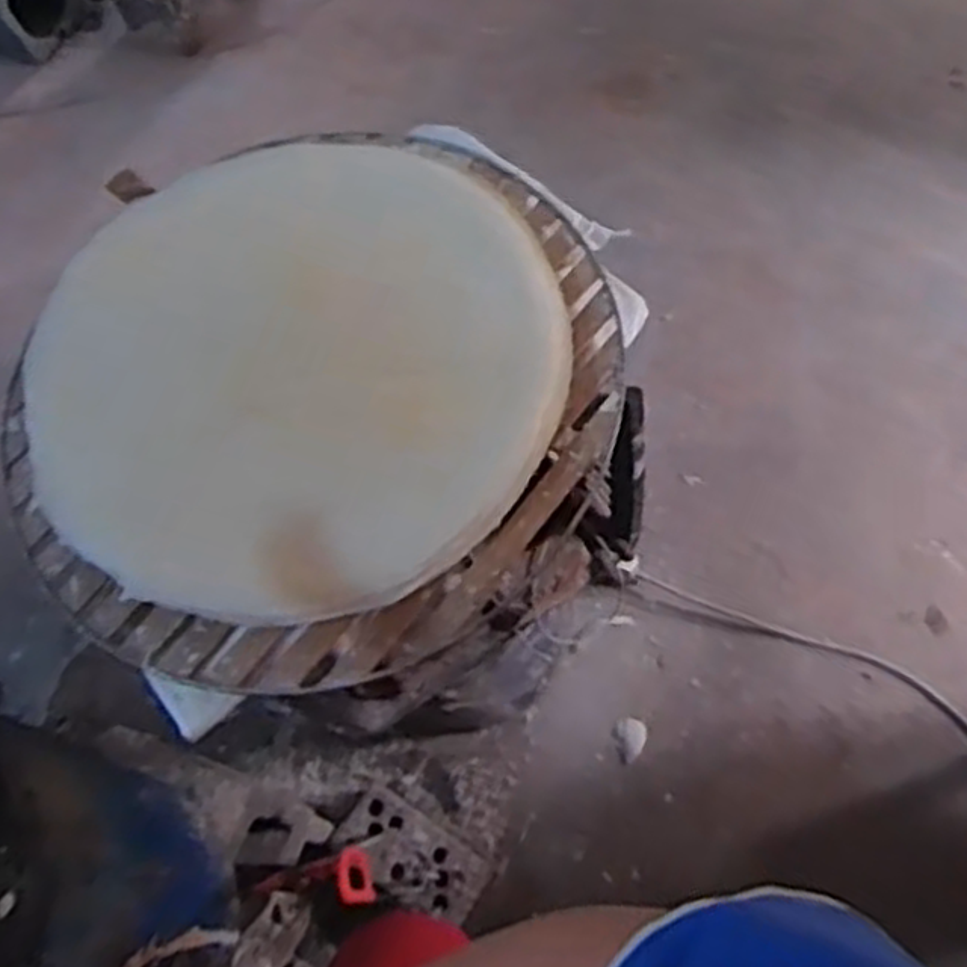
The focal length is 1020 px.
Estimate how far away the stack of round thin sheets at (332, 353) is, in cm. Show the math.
Edges: (19, 374), (572, 374)
Real size ≈ 41.1 cm
Apparent size = 572 - 19 = 553 px
Distance = focal length × real size / apparent size = 1020 × 41.1 / 553 = 75.8 cm
